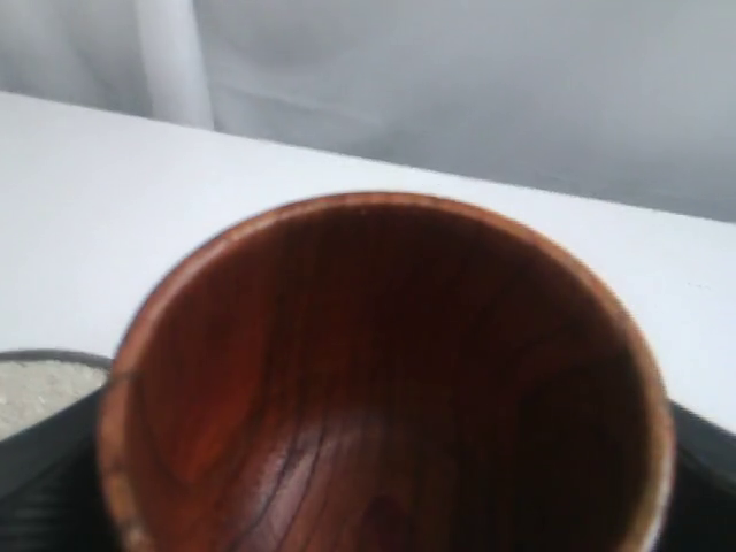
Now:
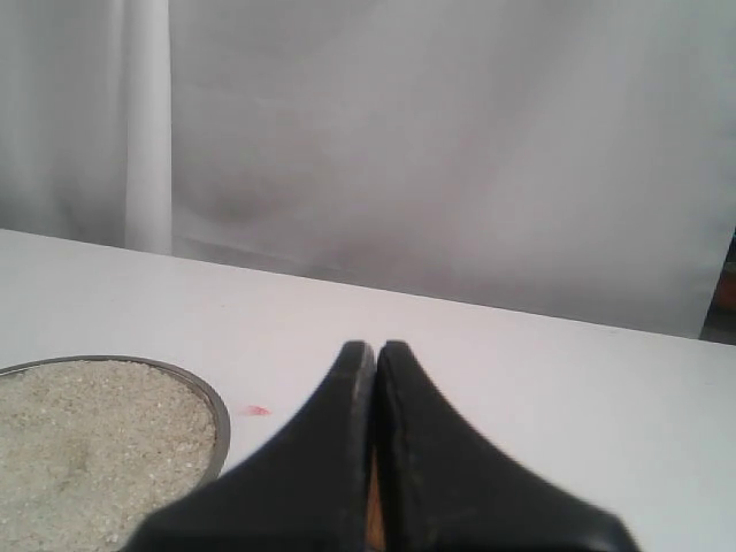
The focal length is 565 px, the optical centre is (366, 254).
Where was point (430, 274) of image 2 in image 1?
[565, 139]
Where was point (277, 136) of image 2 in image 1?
out of view
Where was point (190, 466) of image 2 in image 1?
out of view
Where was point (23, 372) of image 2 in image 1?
out of view
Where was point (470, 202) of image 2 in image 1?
[646, 26]
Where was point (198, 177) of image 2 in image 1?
[228, 2]
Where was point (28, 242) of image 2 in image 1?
[26, 111]
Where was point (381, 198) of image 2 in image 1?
[494, 23]
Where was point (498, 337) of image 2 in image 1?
[682, 275]
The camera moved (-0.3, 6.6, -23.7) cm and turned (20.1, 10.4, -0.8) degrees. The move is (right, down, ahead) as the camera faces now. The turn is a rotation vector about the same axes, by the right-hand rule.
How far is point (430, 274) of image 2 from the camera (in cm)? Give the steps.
Same point in image 1: (565, 139)
Lens distortion: small
Without the rotation = (565, 139) rotated by (-20.1, -10.4, 0.8) degrees = (454, 343)
Disparity in y = 343 − 274 = 69 px
Pixels from centre = 343 − 254 = 89 px
Depth = (focal length × move down − pixels from centre × move ahead) / disparity = (565 × 6.6 − 89 × (-23.7)) / 69 = (3729 − (-2109.3)) / 69 = 5838.3 / 69 = 84.6 cm
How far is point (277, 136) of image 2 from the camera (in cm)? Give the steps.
Same point in image 1: out of view, so can't triangulate
Depth by eye ≈ 82.7 cm
